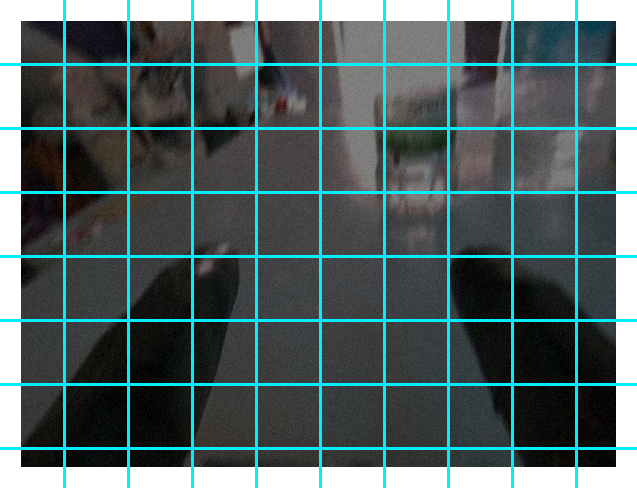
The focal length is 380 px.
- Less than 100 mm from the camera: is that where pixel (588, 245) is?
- No
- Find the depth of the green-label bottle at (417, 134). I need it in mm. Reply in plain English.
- Close to 260 mm.
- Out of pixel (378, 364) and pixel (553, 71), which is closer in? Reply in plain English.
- That would be pixel (378, 364).
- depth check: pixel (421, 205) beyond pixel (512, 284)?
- Yes
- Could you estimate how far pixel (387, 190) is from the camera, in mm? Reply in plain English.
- Depth: 313 mm.
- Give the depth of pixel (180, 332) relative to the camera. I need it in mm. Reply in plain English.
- That's 65 mm.
